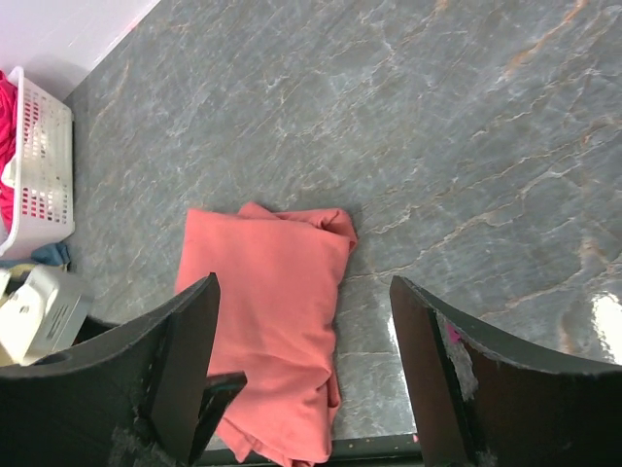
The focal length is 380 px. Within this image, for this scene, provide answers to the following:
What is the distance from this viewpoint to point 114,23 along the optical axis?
2.246 feet

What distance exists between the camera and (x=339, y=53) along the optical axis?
41.8cm

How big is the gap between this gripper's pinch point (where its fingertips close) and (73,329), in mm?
156

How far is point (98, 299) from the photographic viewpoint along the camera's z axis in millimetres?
620

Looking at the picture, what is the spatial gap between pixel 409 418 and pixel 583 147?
255 mm

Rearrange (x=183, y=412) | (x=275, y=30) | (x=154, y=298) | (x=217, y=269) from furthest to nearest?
(x=154, y=298)
(x=275, y=30)
(x=217, y=269)
(x=183, y=412)

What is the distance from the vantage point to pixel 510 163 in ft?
1.00

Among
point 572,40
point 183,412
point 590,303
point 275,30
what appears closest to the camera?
point 183,412

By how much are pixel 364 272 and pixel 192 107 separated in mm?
366

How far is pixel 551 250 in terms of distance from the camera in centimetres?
28.2

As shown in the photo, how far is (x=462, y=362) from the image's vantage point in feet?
0.27

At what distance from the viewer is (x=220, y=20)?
0.55m

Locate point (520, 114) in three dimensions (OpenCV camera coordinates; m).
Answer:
(0.172, -0.098, 0.307)

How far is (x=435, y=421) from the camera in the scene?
0.10 metres

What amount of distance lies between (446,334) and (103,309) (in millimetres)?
639

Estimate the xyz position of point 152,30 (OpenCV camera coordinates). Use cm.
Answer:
(-27.1, -35.1, 64.8)

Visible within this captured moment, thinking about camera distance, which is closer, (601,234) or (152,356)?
(152,356)

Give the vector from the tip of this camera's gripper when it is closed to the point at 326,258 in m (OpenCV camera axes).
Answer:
(0.017, 0.001, 0.195)

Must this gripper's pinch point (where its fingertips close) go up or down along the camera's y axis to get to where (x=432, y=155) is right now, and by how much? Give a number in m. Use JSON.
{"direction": "up", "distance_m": 0.093}

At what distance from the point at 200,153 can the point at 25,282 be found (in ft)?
1.12

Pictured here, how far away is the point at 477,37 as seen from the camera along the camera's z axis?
33.6 centimetres

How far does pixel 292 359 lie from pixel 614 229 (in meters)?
0.28

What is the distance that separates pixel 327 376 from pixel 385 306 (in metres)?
0.08

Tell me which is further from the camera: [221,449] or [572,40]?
[221,449]

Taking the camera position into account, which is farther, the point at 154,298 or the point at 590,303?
the point at 154,298

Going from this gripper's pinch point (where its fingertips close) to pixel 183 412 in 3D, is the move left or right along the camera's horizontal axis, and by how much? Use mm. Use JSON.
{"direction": "left", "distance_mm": 35}

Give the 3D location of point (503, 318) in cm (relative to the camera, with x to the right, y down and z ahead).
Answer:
(15.1, 6.5, 29.3)
